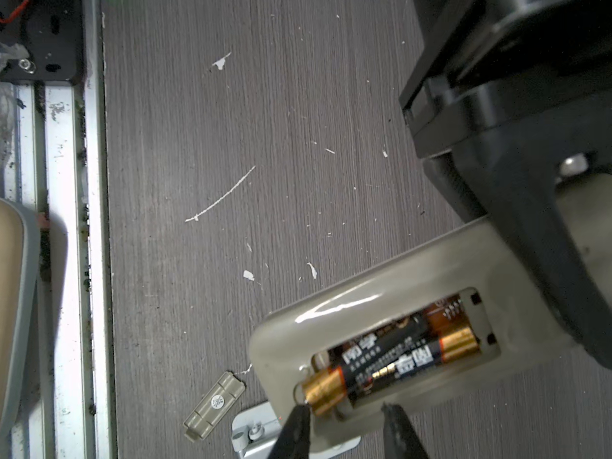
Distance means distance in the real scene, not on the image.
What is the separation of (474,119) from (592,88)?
0.025 meters

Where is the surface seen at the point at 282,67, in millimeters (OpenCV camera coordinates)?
(-21, -151, 337)

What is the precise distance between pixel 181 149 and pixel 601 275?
12.77 inches

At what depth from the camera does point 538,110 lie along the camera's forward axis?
0.214 ft

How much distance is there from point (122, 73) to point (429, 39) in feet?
1.071

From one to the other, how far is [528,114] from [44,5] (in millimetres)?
398

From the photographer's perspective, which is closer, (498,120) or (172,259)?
(498,120)

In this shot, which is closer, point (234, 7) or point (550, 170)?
point (550, 170)

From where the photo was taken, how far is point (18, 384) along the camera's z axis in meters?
0.288

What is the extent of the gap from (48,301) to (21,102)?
0.162 m

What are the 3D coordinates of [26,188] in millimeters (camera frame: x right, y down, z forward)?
(-233, -32, 316)

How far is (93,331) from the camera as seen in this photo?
314mm

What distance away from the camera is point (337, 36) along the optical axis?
34.2 cm

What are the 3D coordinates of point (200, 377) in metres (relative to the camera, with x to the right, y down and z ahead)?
(-0.094, 0.127, 0.317)

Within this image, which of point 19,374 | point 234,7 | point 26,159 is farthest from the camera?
point 234,7

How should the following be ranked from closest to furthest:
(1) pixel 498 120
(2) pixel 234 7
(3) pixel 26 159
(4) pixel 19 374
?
1. (1) pixel 498 120
2. (4) pixel 19 374
3. (3) pixel 26 159
4. (2) pixel 234 7

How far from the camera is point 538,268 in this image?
0.263ft

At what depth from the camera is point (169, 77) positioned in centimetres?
33.1

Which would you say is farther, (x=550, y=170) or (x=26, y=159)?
(x=26, y=159)

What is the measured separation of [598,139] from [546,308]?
51 mm

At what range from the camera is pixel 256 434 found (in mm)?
299

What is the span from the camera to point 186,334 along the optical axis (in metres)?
0.319

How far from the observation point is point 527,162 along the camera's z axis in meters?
0.068
